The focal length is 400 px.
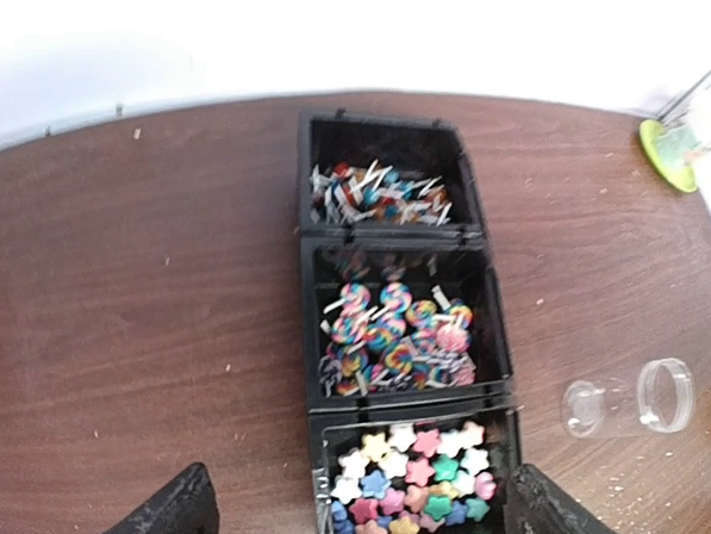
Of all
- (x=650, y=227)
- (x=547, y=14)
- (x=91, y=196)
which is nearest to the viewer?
(x=91, y=196)

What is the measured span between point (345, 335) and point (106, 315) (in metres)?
0.210

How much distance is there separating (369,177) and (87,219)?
28.0 centimetres

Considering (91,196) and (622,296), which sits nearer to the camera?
(91,196)

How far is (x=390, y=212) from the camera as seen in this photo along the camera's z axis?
0.374 m

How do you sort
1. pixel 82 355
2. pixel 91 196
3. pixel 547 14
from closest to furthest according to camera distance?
pixel 82 355
pixel 91 196
pixel 547 14

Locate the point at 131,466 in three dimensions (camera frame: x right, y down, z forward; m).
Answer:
(-0.181, 0.158, 0.260)

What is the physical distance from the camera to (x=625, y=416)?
10.49 inches

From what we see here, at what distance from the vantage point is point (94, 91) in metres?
0.360

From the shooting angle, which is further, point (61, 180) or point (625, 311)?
point (625, 311)

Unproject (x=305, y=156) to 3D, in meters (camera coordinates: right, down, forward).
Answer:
(-0.039, -0.086, 0.305)

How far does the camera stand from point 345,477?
27.9 centimetres

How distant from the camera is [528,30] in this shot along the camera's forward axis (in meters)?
0.418

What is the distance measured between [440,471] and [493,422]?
0.061 m

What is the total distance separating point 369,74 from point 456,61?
0.115m

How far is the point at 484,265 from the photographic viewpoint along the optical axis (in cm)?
33.4

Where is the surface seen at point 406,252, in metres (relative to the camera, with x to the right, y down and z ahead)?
(0.039, -0.011, 0.301)

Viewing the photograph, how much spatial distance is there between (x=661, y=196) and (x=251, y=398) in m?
0.656

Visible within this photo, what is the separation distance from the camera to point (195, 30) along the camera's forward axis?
1.109 ft

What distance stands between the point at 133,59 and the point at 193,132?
0.361ft

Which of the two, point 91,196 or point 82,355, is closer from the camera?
point 82,355

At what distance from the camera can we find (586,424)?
325mm

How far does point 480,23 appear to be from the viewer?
15.87 inches
